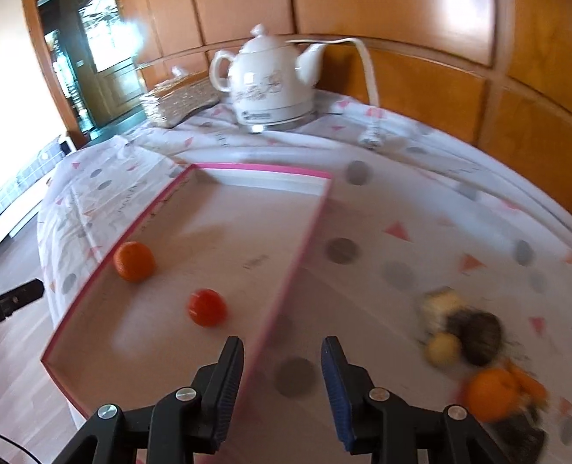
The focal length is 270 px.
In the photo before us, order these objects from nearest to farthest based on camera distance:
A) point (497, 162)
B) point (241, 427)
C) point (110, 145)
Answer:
point (241, 427)
point (497, 162)
point (110, 145)

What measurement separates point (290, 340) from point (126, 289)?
172mm

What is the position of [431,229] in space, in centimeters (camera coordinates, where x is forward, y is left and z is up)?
(25.3, -15.2, 0.7)

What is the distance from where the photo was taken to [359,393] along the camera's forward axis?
72 millimetres

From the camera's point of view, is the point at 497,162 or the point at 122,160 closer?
the point at 497,162

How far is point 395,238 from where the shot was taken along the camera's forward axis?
24.7cm

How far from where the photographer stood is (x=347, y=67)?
16.68 inches

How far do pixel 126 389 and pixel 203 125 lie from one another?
1.666ft

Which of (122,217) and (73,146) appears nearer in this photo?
(122,217)

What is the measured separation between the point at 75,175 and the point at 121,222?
0.385 metres

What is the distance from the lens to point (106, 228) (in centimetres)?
31.6

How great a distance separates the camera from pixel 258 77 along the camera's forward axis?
383mm

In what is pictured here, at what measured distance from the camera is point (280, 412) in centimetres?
14.7

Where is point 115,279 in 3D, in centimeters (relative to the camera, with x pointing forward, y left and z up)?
(23.8, 18.0, -4.4)

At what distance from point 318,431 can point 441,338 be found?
0.107 meters

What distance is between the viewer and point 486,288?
7.87 inches

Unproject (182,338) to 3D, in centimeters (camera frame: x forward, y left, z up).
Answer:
(18.9, 8.3, -8.3)

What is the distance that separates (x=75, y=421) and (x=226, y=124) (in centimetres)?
53.9

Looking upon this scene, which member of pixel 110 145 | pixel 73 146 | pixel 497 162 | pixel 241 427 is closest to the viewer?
pixel 241 427

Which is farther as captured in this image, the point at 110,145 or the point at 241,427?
the point at 110,145

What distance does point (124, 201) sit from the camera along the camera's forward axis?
36.0 cm

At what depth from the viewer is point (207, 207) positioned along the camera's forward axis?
0.995 ft
